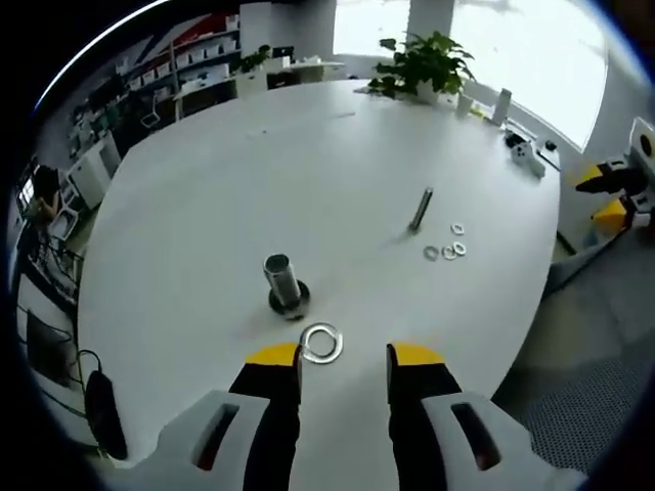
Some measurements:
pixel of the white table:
307,184
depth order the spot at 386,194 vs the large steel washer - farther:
The spot at 386,194.
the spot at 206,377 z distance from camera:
13.7 centimetres.
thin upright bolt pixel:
422,209
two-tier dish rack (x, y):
No two-tier dish rack in view.
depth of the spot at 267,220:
24.9 centimetres.
